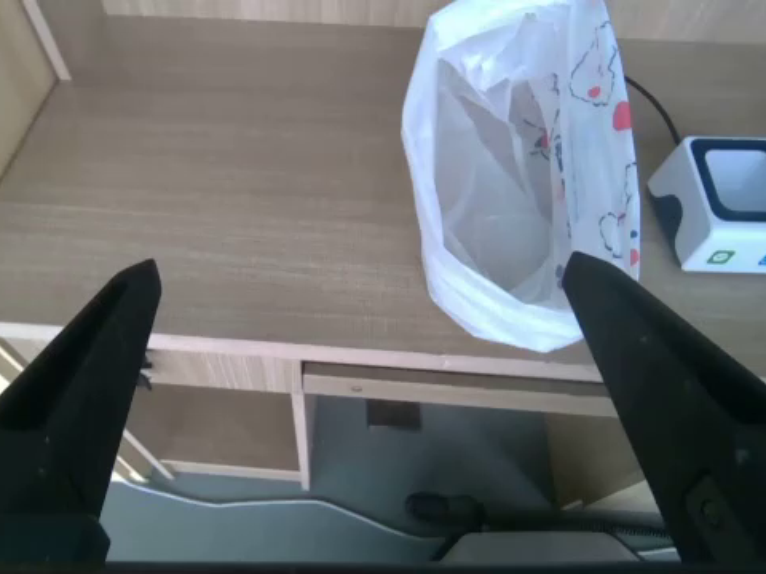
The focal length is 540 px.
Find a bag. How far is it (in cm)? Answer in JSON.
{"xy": [519, 142], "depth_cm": 54.8}
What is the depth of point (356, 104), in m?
0.59
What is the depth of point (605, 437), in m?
0.85
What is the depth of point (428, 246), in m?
0.39
